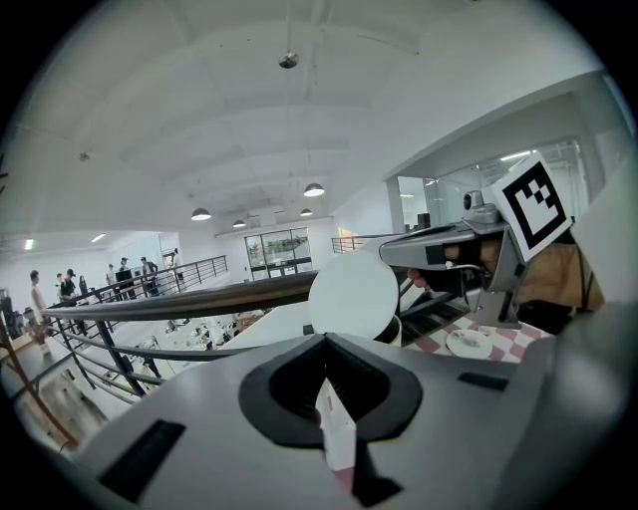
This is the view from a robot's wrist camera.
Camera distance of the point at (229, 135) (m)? 2.34 m
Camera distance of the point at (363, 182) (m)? 3.49 m
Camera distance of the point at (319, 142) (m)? 3.14 m
